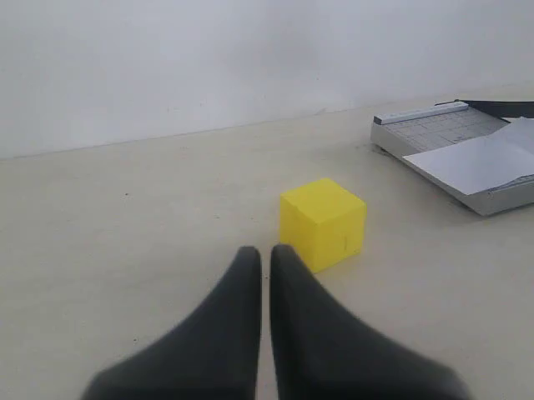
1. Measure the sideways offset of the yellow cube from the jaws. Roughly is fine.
6 centimetres right.
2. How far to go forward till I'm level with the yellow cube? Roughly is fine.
23 centimetres.
